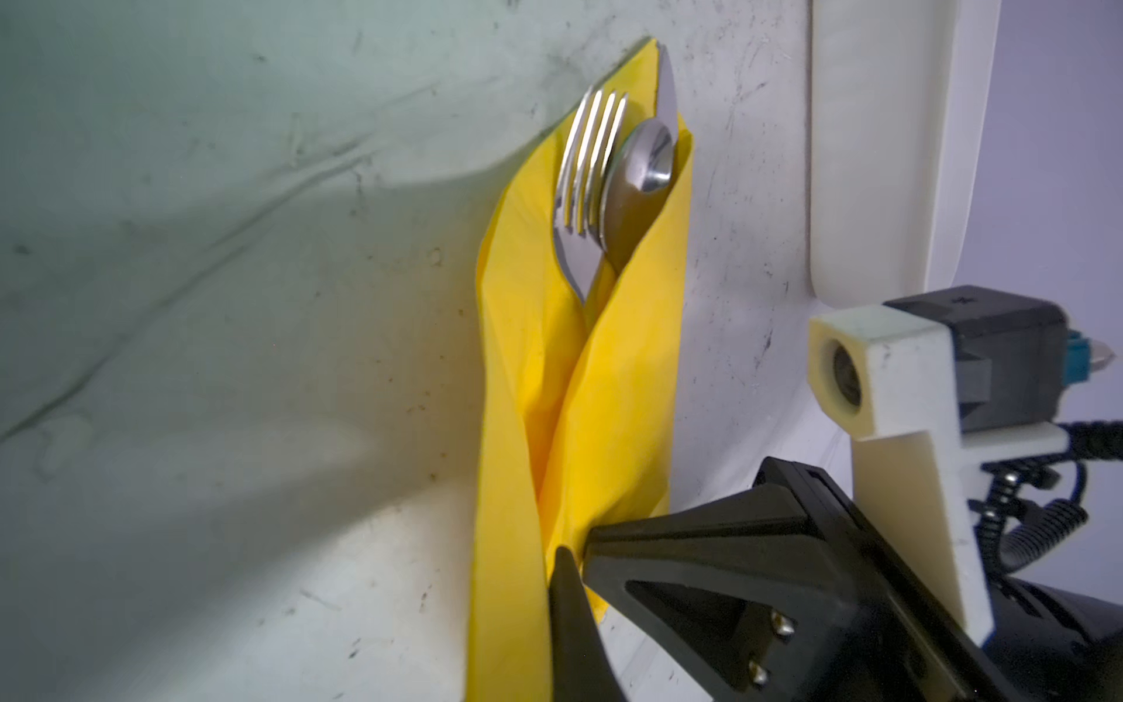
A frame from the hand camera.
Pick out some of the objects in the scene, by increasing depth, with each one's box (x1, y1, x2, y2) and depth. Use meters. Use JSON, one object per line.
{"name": "metal fork", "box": [553, 88, 628, 302], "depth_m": 0.127}
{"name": "metal spoon", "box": [600, 118, 675, 274], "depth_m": 0.138}
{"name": "metal knife", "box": [655, 43, 678, 144], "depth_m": 0.156}
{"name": "white plastic tray", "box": [810, 0, 1000, 308], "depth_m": 0.207}

